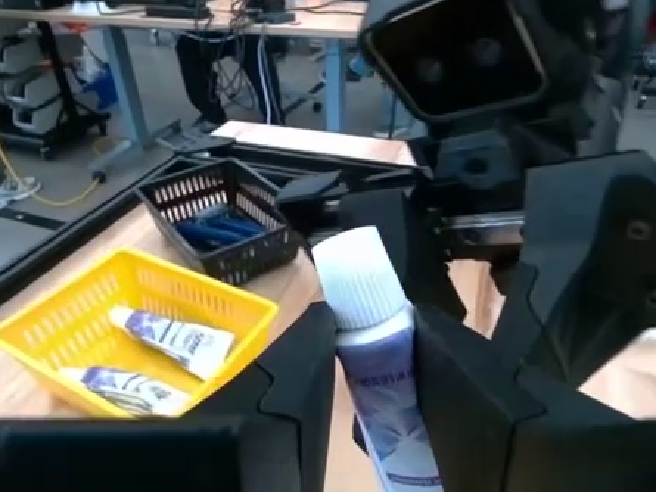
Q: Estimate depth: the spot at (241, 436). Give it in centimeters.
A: 3.8 cm.
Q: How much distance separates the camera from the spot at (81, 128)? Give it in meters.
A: 2.785 m.
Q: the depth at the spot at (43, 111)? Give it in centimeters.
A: 257.2 cm.
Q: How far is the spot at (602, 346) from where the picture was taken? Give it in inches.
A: 5.0 in.
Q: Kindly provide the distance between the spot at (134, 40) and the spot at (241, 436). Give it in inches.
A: 180.7 in.
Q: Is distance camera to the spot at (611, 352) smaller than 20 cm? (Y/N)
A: Y.
